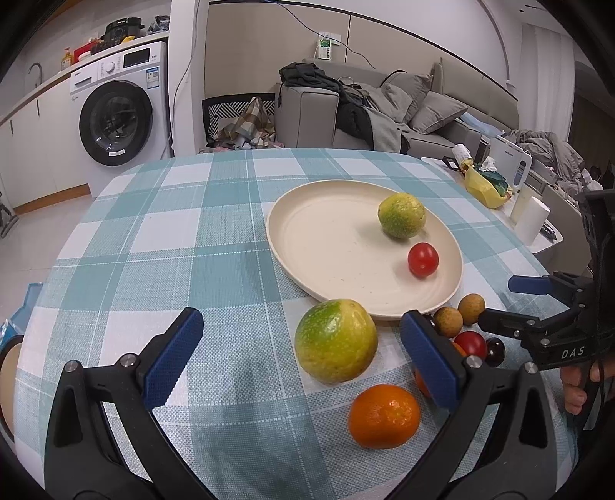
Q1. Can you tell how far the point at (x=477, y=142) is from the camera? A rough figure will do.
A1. 154 cm

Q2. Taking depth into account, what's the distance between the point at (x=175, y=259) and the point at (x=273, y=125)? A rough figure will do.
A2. 195 cm

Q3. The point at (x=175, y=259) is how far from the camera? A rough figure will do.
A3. 25 cm

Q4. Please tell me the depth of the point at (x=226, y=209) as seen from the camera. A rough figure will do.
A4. 33 cm

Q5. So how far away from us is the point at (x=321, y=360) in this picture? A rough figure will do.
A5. 13 cm

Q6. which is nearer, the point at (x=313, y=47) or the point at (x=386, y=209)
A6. The point at (x=386, y=209)

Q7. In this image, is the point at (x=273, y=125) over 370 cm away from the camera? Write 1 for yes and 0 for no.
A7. 0

